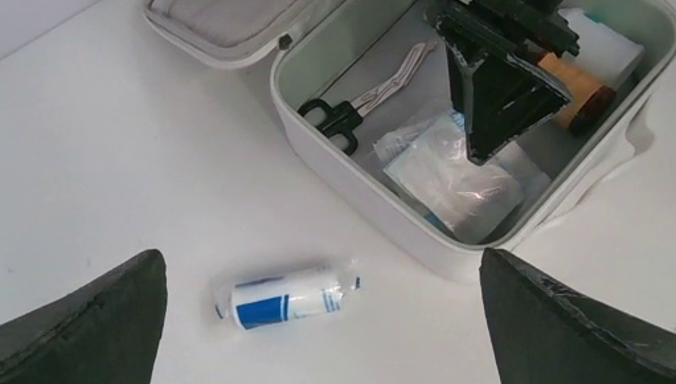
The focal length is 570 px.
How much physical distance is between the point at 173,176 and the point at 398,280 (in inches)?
8.50

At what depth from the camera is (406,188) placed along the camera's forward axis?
1.411 ft

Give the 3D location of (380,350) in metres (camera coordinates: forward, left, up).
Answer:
(0.426, -0.032, -0.118)

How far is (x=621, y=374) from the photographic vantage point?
7.9cm

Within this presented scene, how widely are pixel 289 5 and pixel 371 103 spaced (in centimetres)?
11.0

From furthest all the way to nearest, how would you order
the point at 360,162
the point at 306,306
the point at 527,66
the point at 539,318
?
the point at 360,162, the point at 306,306, the point at 527,66, the point at 539,318

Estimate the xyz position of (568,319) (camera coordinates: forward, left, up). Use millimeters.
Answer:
(97, -39, -22)

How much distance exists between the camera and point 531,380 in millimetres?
113

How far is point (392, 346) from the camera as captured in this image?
427 mm

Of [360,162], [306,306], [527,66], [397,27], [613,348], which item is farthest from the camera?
[397,27]

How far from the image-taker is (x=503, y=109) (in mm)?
354

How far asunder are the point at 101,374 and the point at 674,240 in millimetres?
445

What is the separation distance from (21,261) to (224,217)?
0.595 feet

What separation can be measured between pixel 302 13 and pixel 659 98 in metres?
0.306

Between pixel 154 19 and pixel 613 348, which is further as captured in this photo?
pixel 154 19

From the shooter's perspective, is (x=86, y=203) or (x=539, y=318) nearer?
(x=539, y=318)

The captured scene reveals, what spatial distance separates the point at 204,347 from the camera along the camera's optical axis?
1.449ft

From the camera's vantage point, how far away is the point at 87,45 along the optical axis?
0.568m

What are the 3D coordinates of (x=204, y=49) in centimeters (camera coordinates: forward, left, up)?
(45.7, 10.7, 11.4)

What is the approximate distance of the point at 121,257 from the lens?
1.568ft

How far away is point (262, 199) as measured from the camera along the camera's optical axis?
48.4 centimetres

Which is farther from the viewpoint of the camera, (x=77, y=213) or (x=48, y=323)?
(x=77, y=213)

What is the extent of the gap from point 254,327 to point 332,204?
0.384ft
